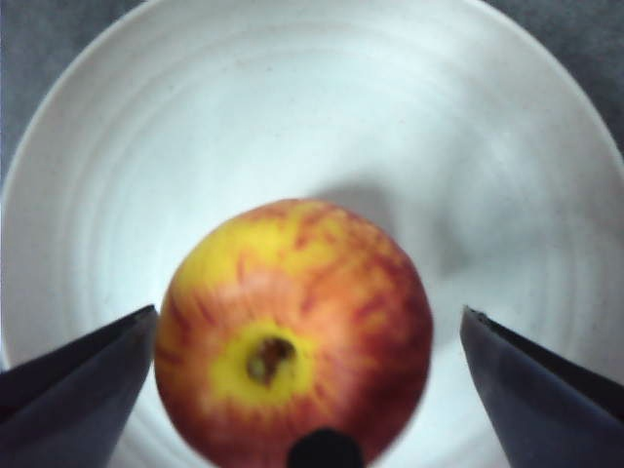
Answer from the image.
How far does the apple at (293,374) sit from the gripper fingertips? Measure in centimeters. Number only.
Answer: 3.8
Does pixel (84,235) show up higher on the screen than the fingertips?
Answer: yes
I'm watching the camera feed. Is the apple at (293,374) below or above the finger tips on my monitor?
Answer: below
